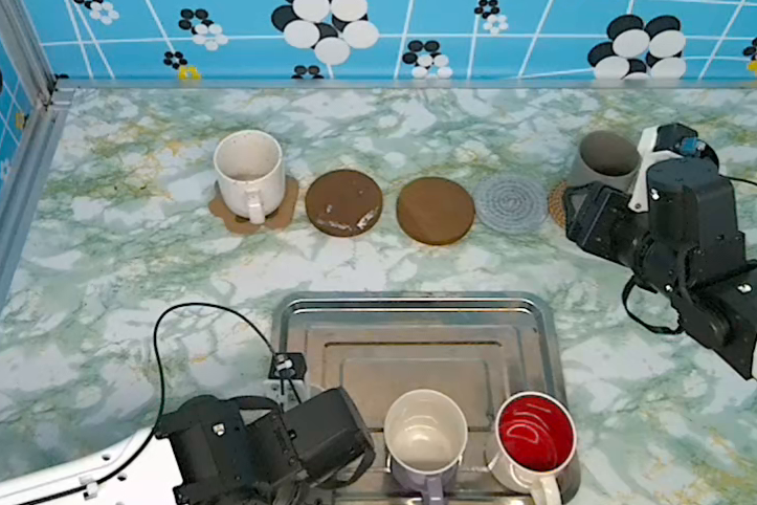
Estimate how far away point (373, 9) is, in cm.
117.4
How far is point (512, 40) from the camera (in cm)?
121.5
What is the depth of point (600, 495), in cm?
83.7
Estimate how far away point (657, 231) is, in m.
0.65
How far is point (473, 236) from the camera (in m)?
1.05
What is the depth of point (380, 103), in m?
1.21
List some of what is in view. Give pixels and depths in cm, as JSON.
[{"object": "red interior white mug", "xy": [536, 433], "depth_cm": 86.0}, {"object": "grey silicone round coaster", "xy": [509, 203], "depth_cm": 107.6}]
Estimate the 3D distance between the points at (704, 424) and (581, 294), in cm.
20.2
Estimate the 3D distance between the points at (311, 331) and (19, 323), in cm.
37.0
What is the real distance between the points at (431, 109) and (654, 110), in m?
0.35
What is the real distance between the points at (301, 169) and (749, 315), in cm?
66.9
